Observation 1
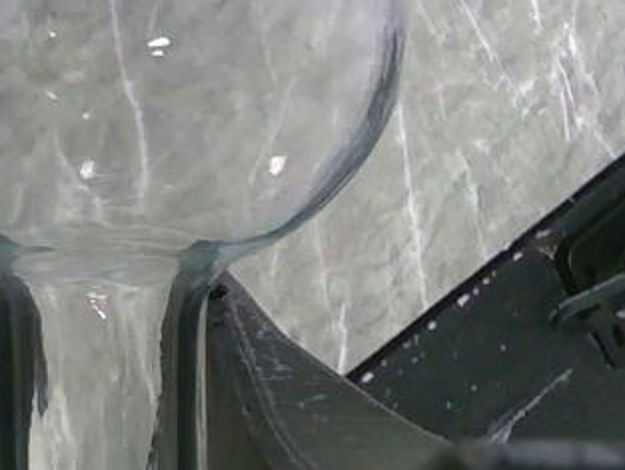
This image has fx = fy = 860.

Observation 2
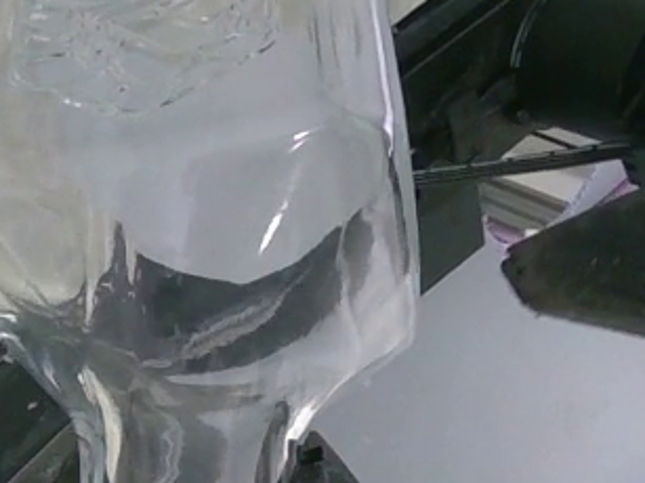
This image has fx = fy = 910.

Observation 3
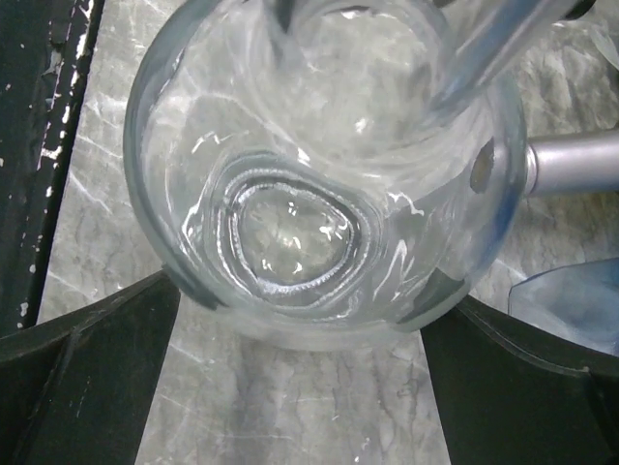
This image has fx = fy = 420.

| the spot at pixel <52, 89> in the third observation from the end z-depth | 0.091 meters |
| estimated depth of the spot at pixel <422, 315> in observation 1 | 0.405 meters |
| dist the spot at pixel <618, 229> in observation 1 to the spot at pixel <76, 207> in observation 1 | 0.400 meters |
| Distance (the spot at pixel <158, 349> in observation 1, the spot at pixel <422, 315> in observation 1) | 0.299 meters |
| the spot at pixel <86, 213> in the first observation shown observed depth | 0.097 meters |
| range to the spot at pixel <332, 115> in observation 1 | 0.109 meters |
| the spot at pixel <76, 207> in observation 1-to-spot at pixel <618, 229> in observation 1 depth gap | 0.361 meters |
